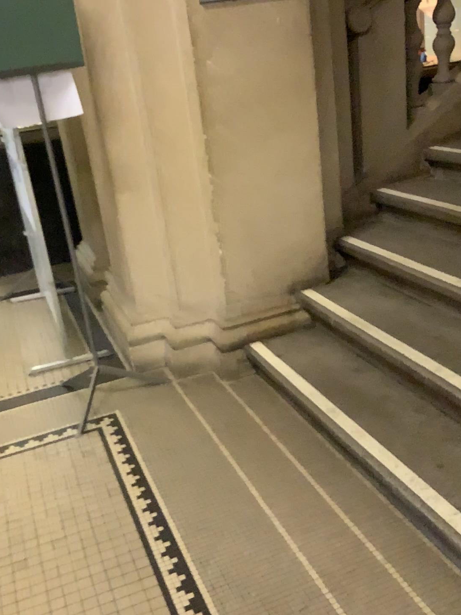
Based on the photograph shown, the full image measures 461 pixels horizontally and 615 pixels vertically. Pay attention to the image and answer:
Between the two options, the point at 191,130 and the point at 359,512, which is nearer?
the point at 359,512

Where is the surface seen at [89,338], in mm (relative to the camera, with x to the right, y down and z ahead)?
(-759, 164, 3665)

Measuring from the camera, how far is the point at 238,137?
2885 mm

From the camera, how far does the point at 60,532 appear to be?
225 centimetres

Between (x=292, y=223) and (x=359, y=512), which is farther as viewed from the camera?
(x=292, y=223)

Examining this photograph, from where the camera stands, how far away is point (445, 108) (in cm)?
366

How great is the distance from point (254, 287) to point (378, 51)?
1.36 metres

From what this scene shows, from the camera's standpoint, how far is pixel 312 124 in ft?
9.92

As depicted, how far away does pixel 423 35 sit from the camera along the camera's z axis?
11.8ft

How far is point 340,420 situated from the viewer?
241 centimetres

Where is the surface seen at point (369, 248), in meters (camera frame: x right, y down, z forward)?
(0.63, -0.27, 3.13)

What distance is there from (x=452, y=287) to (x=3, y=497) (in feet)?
6.02

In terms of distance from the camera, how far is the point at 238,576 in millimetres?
1967

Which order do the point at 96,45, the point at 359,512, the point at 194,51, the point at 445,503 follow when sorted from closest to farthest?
the point at 445,503
the point at 359,512
the point at 194,51
the point at 96,45

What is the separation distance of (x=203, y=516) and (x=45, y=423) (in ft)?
3.30

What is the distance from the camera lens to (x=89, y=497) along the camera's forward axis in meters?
2.42

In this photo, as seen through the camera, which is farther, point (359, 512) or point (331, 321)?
point (331, 321)

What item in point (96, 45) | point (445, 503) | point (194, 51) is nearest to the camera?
point (445, 503)

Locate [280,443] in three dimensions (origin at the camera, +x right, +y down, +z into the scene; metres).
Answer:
(0.19, 0.52, 2.60)

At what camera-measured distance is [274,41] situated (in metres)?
2.82

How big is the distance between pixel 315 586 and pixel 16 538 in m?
1.00

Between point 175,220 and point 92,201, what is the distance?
3.72ft

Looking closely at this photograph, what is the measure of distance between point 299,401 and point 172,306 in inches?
34.4
